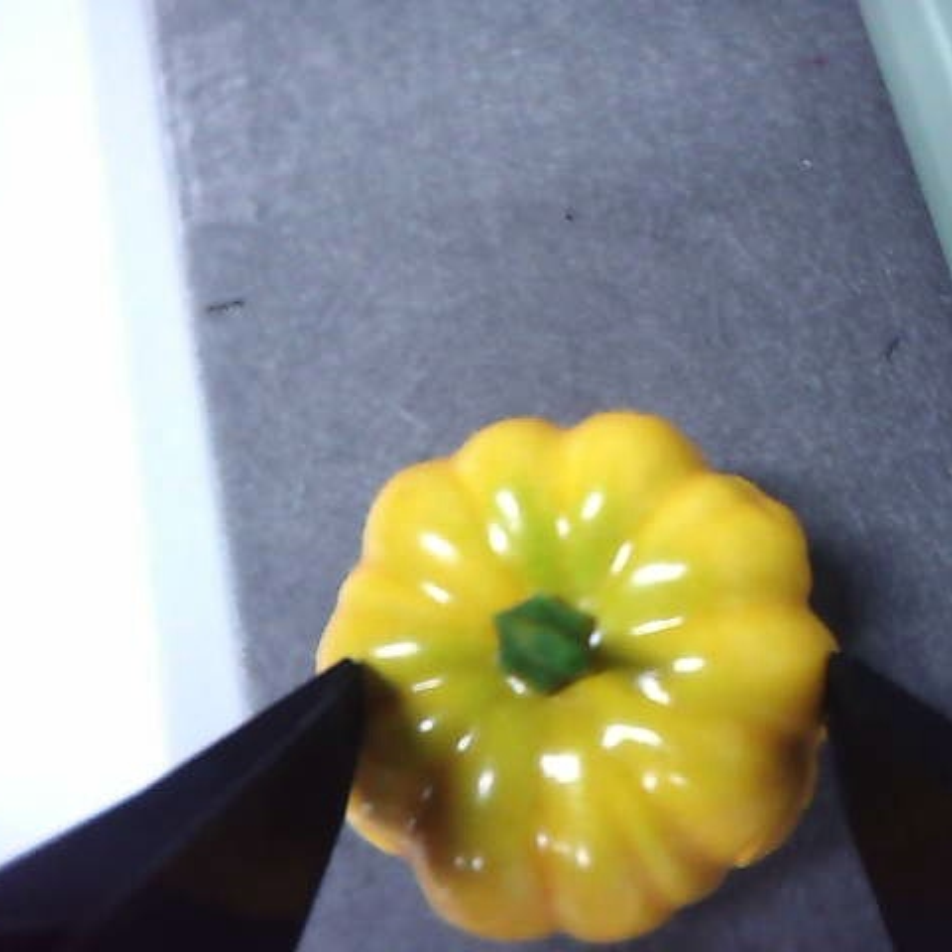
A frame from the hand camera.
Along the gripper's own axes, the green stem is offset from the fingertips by 0.7 centimeters left, 1.3 centimeters up and 0.8 centimeters back.
